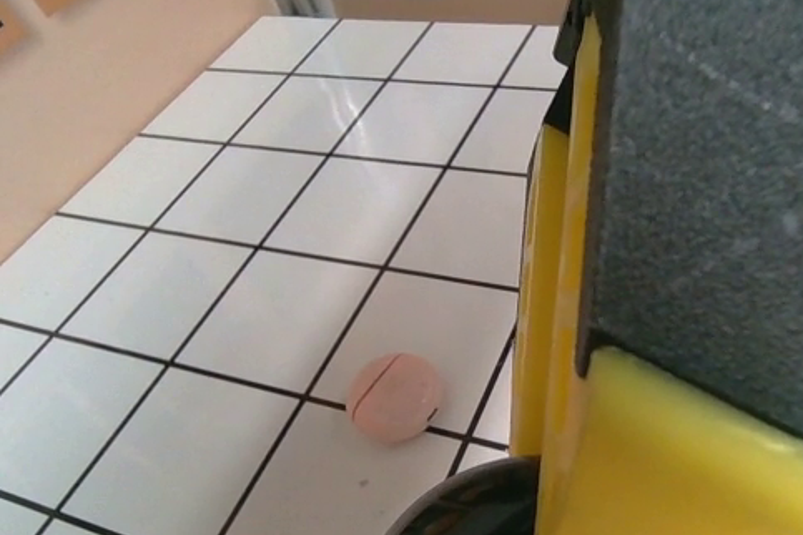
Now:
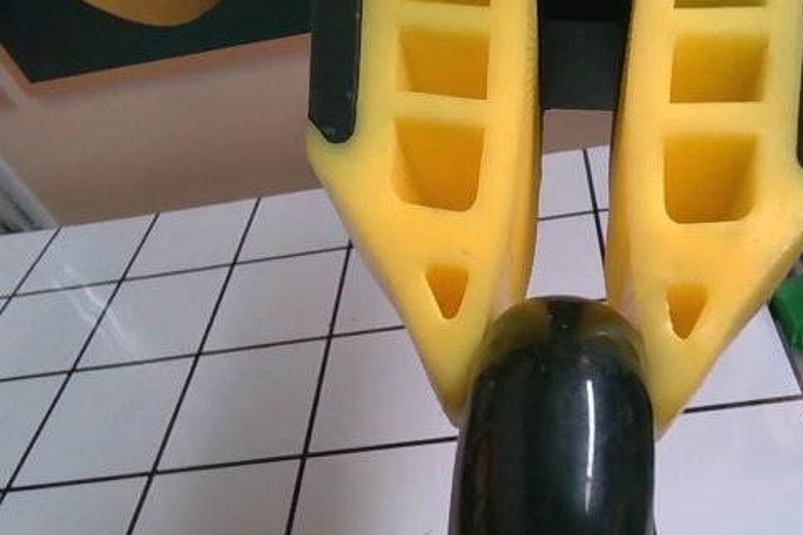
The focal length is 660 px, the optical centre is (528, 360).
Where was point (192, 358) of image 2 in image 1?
[439, 169]
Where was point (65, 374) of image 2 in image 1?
[322, 157]
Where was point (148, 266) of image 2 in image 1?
[413, 72]
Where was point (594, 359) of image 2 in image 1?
moved
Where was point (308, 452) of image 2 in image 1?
hidden
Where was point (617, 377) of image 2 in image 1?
moved
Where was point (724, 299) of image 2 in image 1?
moved
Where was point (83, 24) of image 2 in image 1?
out of view
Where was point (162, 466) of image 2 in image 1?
[393, 264]
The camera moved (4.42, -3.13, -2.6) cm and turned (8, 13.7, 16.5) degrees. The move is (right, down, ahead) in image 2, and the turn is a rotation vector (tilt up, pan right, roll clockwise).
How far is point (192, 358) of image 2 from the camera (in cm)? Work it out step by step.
In image 1: (439, 169)
Lens distortion: small
Corrected for the turn = (439, 169) rotated by (-8, -13.7, -16.5) degrees = (236, 312)
Shift in y = 312 - 358 = -46 px
Pixels from centre = 312 - 360 = -48 px
Depth = (focal length · move down - pixels from centre · move ahead) / shift = (660 · (-3.13) - (-48) · (-2.6)) / (-46) = (-2065.8 - 124.8) / (-46) = -2190.6 / (-46) = 47.6 cm
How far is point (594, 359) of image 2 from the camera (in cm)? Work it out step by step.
In image 1: it moved, so can't triangulate
Depth by eye ≈ 6.4 cm
